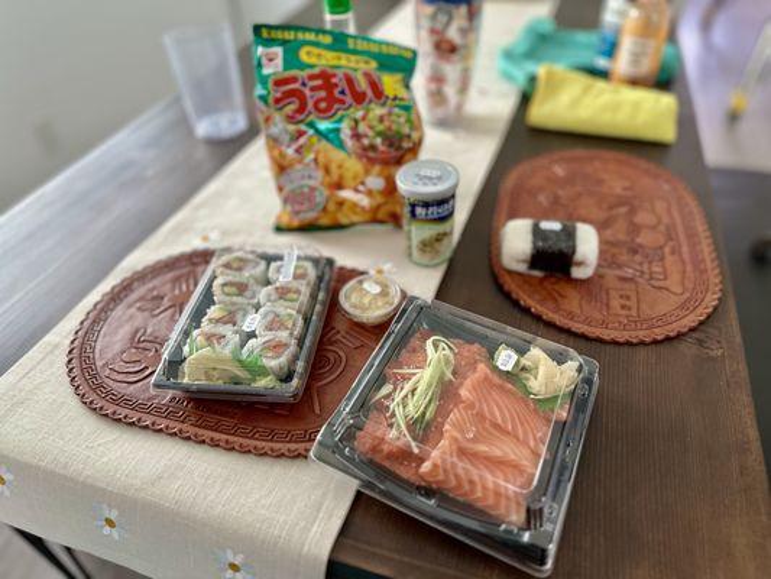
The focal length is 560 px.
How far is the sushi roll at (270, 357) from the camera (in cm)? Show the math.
Edge pixels: (249, 340), (294, 368)
True size ≈ 6.0 cm
Apparent size = √((294 - 249)² + (368 - 340)²) = 53 px
Depth = focal length · true size / apparent size = 560 · 6.0 / 53 = 63.4 cm
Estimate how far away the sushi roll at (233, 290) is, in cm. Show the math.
Edge pixels: (211, 288), (259, 292)
True size ≈ 6.2 cm
Apparent size = √((259 - 211)² + (292 - 288)²) = 48 px
Depth = focal length · true size / apparent size = 560 · 6.2 / 48 = 72.3 cm
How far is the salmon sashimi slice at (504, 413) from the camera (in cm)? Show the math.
Edge pixels: (465, 379), (545, 445)
True size ≈ 10.9 cm
Apparent size = √((545 - 465)² + (445 - 379)²) = 104 px
Depth = focal length · true size / apparent size = 560 · 10.9 / 104 = 58.7 cm
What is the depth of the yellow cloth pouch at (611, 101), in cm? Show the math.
Edge pixels: (531, 95), (677, 124)
True size ≈ 29.6 cm
Apparent size = √((677 - 531)² + (124 - 95)²) = 149 px
Depth = focal length · true size / apparent size = 560 · 29.6 / 149 = 111.2 cm
